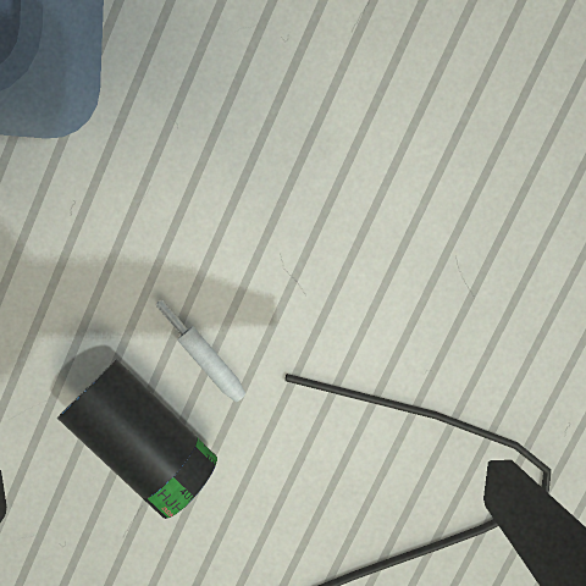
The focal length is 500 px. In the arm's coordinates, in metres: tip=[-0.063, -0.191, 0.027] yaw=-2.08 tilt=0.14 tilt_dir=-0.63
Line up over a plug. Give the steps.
Plug: pixel (204, 355)
Where the gripper would land: (240, 359)
Gap right in the picture ≈ -0.016 m
Gap up in the picture ≈ 0.005 m
Picture right, in the arm's axes = (cos(yaw), sin(yaw)) = (cos(-2.08), sin(-2.08)) = (-0.487, -0.873)
Picture up, in the arm's axes = (-sin(yaw), cos(yaw)) = (0.873, -0.487)
Move = gap right × picture right + gap up × picture up = -0.016 × (-0.487, -0.873) + 0.005 × (0.873, -0.487) = (0.012, 0.012) m
New position = tip + move = (-0.063, -0.191) + (0.012, 0.012) = (-0.051, -0.179) m
Length of the move = √(0.012² + 0.012²) = 0.017 m
Lined up before the move (within 0.02 m)? 0.017 < 0.02, so yes
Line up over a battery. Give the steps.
Battery: pixel (141, 440)
Where the gripper would land: (240, 359)
Gap right in the picture ≈ -0.041 m
Gap up in the picture ≈ -0.024 m
Picture right, in the arm's axes = (cos(yaw), sin(yaw)) = (cos(-2.08), sin(-2.08)) = (-0.487, -0.873)
Picture up, in the arm's axes = (-sin(yaw), cos(yaw)) = (0.873, -0.487)
Move = gap right × picture right + gap up × picture up = -0.041 × (-0.487, -0.873) + (-0.024) × (0.873, -0.487) = (-0.001, 0.047) m
New position = tip + move = (-0.063, -0.191) + (-0.001, 0.047) = (-0.064, -0.144) m
Length of the move = √((-0.001)² + 0.047²) = 0.047 m
Lined up before the move (within 0.02 m)? 0.047 ≥ 0.02, so no
